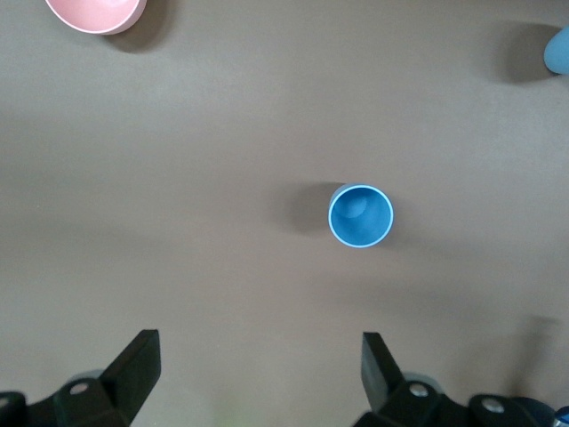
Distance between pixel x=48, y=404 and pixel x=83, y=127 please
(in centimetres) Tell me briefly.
Straight-line distance, pixel x=48, y=404 to pixel x=83, y=127: 52.1 centimetres.
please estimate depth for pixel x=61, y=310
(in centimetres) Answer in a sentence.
Seen from the camera, pixel x=61, y=310 lies at a depth of 60.0 centimetres.
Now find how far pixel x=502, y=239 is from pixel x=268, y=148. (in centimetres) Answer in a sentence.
Going straight from pixel x=268, y=148 to pixel x=502, y=239 covers 38.9 centimetres.
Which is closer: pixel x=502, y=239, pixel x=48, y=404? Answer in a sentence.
Between pixel x=502, y=239 and pixel x=48, y=404, the lens is nearest to pixel x=48, y=404.
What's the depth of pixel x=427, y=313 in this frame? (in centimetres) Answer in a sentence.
From the lens, pixel x=427, y=313 is about 56.4 centimetres away.
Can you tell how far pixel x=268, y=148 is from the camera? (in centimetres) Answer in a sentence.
The camera sees pixel x=268, y=148 at a depth of 51.7 centimetres.
